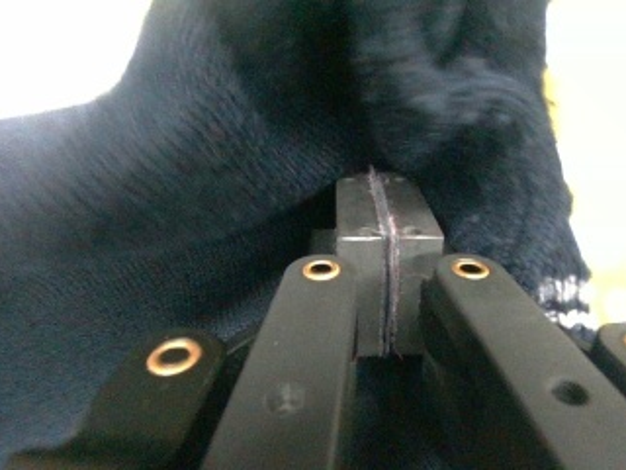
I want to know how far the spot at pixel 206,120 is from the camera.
I'd estimate 4.7 inches.
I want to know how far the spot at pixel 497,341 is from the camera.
I'd estimate 2.4 inches.
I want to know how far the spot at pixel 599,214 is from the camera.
I'd estimate 5.0 inches.
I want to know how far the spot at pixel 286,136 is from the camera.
I'd estimate 4.5 inches.
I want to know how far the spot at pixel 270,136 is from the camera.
I'd estimate 4.7 inches.
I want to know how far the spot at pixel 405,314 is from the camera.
I'd estimate 3.7 inches.
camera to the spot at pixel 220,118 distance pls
Depth: 4.7 inches.
